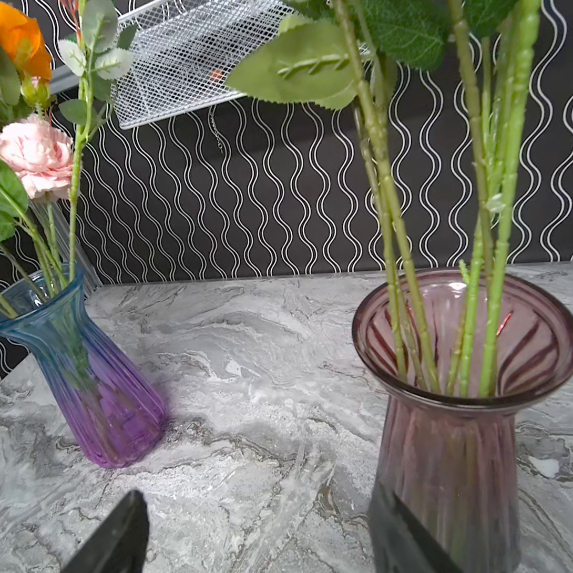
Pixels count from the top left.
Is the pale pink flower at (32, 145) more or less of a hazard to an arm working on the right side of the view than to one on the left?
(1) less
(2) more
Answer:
1
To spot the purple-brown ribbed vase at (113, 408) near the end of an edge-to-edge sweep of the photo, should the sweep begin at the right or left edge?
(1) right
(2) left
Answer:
1
